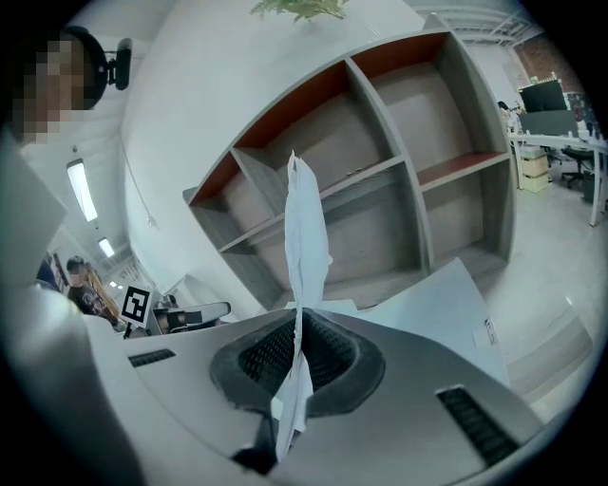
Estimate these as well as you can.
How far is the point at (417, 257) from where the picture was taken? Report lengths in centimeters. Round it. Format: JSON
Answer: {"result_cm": 38}
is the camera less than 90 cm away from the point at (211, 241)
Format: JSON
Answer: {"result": true}
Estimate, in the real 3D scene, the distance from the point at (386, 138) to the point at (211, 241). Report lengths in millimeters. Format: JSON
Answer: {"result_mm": 612}
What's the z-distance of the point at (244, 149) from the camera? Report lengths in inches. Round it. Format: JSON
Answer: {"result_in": 13}
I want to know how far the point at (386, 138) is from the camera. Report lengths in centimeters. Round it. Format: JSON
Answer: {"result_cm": 23}
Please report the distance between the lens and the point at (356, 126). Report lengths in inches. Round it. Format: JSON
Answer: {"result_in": 11}
